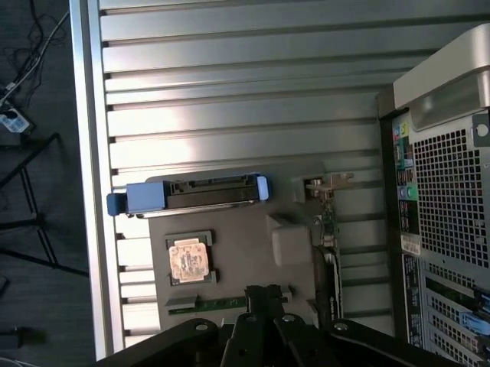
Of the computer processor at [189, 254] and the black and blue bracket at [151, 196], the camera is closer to the black and blue bracket.
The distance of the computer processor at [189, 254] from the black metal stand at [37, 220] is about 43 in.
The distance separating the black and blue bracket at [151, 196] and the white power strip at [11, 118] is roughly 51 in.
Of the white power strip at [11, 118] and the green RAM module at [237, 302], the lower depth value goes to the green RAM module.
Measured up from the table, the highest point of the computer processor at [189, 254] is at 1 in.
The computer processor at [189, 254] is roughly 2 in across.
